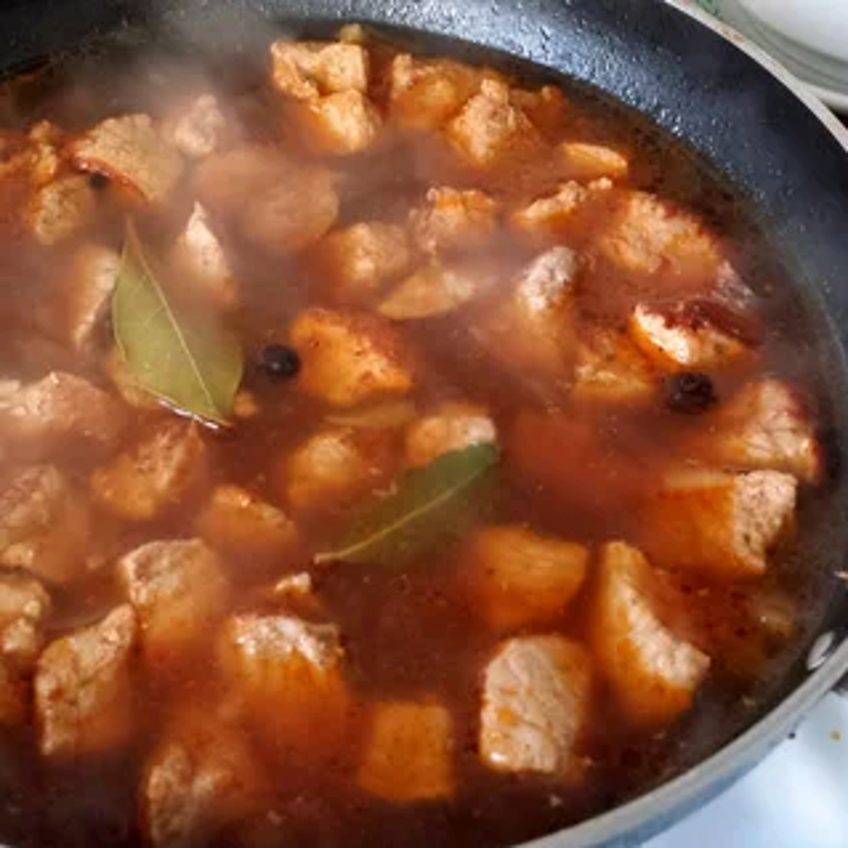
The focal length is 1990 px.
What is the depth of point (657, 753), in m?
0.391
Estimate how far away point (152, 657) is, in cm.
40.0
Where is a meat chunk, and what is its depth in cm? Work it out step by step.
Pixel: (641, 639)
Edge pixels: (610, 543), (668, 721)
Span in the image = √((668 − 610)² + (721 − 543)²) = 187 px
Real span ≈ 3.8 cm
Depth = focal length × real span / span in the image = 1990 × 3.8 / 187 = 40.4 cm
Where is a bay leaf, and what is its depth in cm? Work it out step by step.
Pixel: (171, 344)
Edge pixels: (120, 259), (229, 421)
Span in the image = √((229 − 120)² + (421 − 259)²) = 195 px
Real span ≈ 4.3 cm
Depth = focal length × real span / span in the image = 1990 × 4.3 / 195 = 43.9 cm
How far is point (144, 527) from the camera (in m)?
0.417
